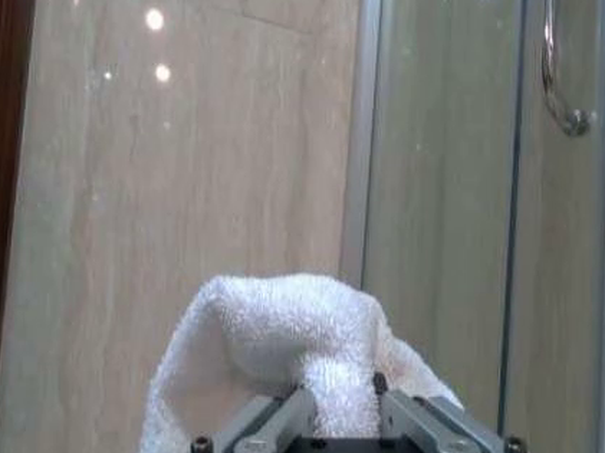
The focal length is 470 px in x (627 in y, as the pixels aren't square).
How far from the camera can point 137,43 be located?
74.2cm

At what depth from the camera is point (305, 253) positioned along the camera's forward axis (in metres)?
0.803

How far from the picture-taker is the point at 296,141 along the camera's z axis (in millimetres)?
808

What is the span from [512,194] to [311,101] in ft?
1.432

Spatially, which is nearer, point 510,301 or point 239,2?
point 510,301

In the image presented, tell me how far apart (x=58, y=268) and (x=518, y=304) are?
24.72 inches

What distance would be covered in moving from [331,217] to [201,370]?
0.633 metres

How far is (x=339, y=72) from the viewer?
835mm

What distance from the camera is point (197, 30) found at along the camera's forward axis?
2.523 feet

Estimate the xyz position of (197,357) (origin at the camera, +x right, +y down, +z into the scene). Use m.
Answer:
(-0.043, 0.041, 0.194)

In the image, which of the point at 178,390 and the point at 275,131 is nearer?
the point at 178,390

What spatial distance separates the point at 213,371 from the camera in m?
0.195

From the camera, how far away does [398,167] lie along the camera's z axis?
0.783 m

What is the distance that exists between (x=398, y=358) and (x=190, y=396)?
0.289 feet

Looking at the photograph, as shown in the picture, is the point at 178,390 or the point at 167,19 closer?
the point at 178,390

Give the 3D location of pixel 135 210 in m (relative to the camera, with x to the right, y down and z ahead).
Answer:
(-0.259, -0.018, 0.733)

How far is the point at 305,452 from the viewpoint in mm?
142

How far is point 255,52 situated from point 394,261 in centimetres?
35.2

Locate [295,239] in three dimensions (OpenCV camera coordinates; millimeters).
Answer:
(-12, 17, 800)

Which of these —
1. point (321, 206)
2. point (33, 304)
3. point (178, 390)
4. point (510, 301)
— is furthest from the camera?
point (321, 206)

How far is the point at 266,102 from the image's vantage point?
2.613 feet

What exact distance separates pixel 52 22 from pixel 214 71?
24.4cm

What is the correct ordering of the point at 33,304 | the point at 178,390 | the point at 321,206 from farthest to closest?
the point at 321,206
the point at 33,304
the point at 178,390
